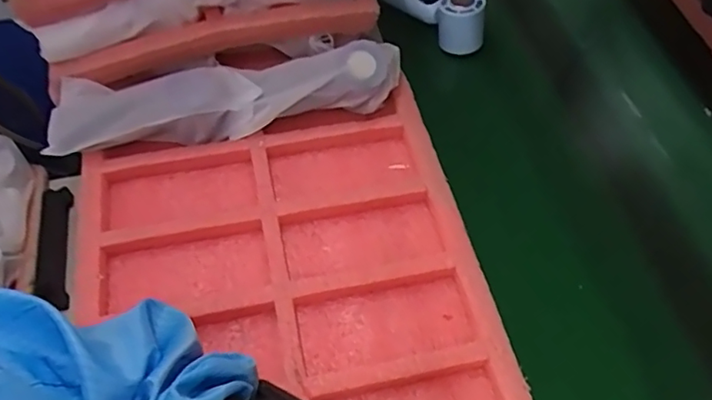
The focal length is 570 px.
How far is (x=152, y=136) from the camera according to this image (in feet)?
1.82

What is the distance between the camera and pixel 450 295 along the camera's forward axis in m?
0.49

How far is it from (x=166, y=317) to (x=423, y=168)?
26.8 cm

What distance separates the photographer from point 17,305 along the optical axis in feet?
1.04

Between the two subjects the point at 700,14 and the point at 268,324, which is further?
the point at 700,14

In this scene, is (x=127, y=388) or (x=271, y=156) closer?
(x=127, y=388)

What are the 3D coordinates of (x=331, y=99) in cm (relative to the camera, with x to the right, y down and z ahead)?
(-2.5, -10.1, 57.6)

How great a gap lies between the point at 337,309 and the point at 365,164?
0.16 m

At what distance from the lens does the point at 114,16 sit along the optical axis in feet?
1.81

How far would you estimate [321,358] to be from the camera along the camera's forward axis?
0.46 m

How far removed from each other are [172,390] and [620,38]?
76.6 centimetres

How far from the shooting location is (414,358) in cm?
44.6

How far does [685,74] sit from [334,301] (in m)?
0.58

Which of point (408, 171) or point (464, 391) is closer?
point (464, 391)

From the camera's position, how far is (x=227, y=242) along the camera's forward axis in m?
0.52

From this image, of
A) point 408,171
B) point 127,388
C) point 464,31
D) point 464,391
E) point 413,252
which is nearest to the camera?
point 127,388

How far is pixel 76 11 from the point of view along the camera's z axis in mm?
510

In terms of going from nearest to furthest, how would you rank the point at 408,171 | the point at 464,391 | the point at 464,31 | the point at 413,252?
the point at 464,391 → the point at 413,252 → the point at 408,171 → the point at 464,31

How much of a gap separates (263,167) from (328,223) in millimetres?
82

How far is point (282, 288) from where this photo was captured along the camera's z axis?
0.48 meters

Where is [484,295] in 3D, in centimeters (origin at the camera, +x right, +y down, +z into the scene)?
(10.8, 8.0, 48.4)

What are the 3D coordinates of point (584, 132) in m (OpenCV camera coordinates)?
(0.308, -0.090, 0.770)

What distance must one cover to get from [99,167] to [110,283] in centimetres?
12.0
